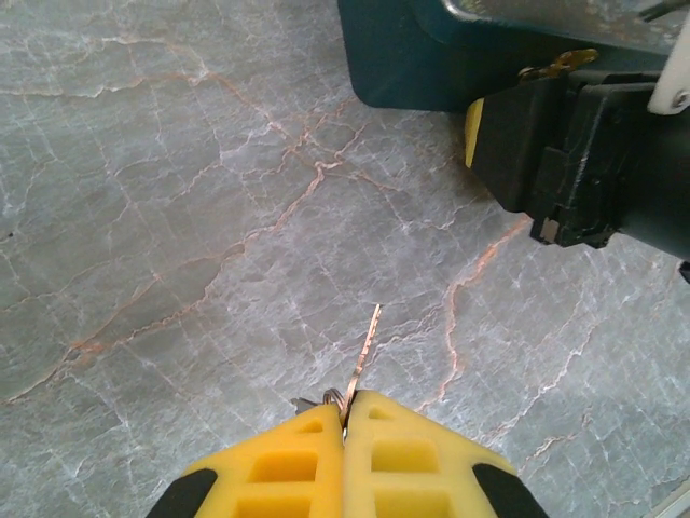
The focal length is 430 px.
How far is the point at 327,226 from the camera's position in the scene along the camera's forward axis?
0.661 ft

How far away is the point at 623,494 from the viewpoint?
253mm

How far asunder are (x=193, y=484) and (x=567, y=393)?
0.247 meters

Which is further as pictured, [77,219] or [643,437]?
[643,437]

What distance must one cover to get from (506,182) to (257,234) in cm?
11.7

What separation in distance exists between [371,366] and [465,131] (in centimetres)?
14.6

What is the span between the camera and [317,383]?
0.614 ft

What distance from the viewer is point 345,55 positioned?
0.726 ft

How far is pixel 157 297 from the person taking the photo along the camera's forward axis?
0.546 ft

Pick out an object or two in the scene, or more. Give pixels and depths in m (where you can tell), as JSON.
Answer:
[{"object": "blue-and-yellow painted box", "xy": [414, 59], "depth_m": 0.188}, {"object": "key", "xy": [367, 343]}, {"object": "small brass fitting", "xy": [556, 67], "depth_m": 0.183}]

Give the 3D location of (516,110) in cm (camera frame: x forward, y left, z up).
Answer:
(18.3, -7.7, 6.5)

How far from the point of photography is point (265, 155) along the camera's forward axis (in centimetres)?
19.4

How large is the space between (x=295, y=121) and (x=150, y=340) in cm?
11.8

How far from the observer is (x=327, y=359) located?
19.1 centimetres

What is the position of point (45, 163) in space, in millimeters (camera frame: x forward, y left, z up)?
(158, 111, 36)

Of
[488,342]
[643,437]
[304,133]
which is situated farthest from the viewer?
[643,437]

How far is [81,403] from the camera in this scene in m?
0.151

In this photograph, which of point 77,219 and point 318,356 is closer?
point 77,219
